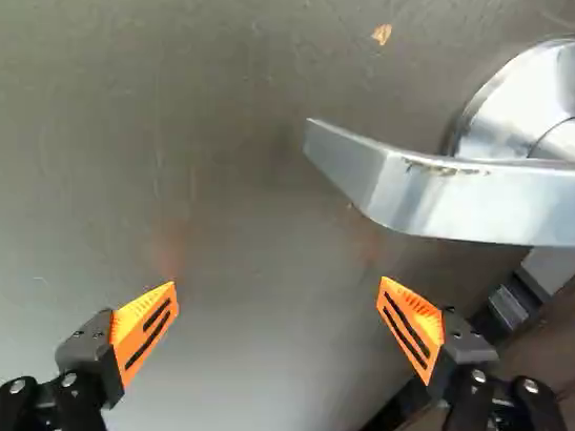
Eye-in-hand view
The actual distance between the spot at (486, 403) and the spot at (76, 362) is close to 16.2 centimetres.
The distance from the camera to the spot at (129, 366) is 11.6 centimetres.
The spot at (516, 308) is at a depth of 47.1 centimetres.
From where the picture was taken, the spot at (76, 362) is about 9.4 centimetres away.
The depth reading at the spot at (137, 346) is 12.2 centimetres.
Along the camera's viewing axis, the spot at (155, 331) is 14.2 centimetres out.
